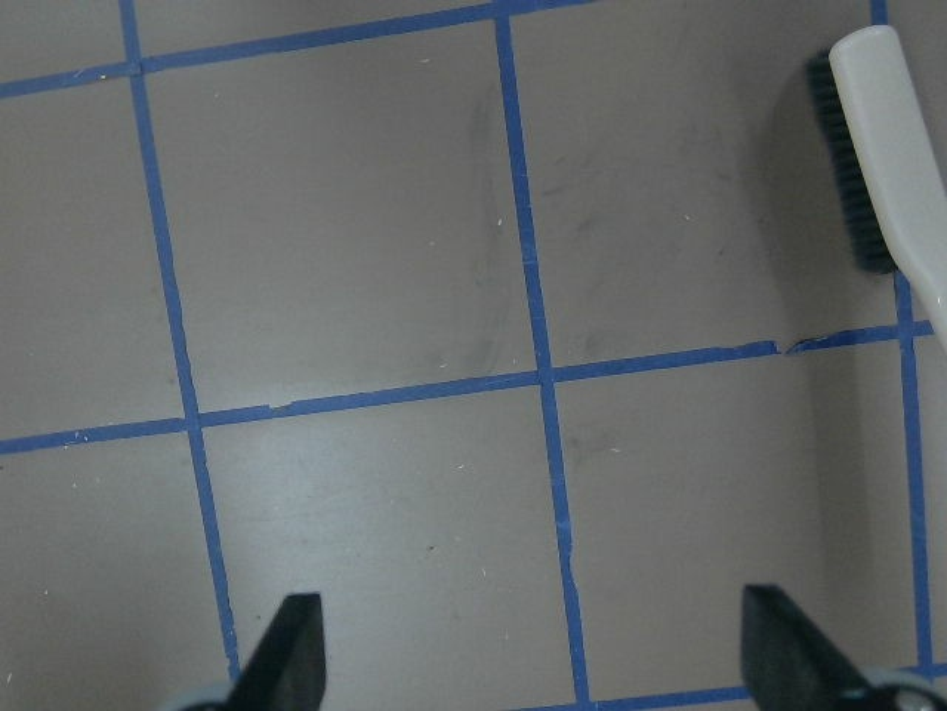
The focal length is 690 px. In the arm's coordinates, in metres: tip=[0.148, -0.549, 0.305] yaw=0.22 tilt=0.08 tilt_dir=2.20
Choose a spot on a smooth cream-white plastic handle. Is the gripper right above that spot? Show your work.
Smooth cream-white plastic handle: at (869, 67)
Where the gripper would land: (512, 427)
Offset right in the picture ≈ 0.206 m
Offset up in the picture ≈ 0.210 m
Picture right, in the arm's axes = (cos(yaw), sin(yaw)) = (cos(0.22), sin(0.22)) = (0.976, 0.218)
Picture up, in the arm's axes = (-sin(yaw), cos(yaw)) = (-0.218, 0.976)
Move = offset right × picture right + offset up × picture up = 0.206 × (0.976, 0.218) + 0.210 × (-0.218, 0.976) = (0.155, 0.250) m
New position = tip + move = (0.148, -0.549) + (0.155, 0.250) = (0.303, -0.299) m
Length of the move = √(0.155² + 0.250²) = 0.294 m
Lined up (within 0.02 m)? 0.294 ≥ 0.02, so no
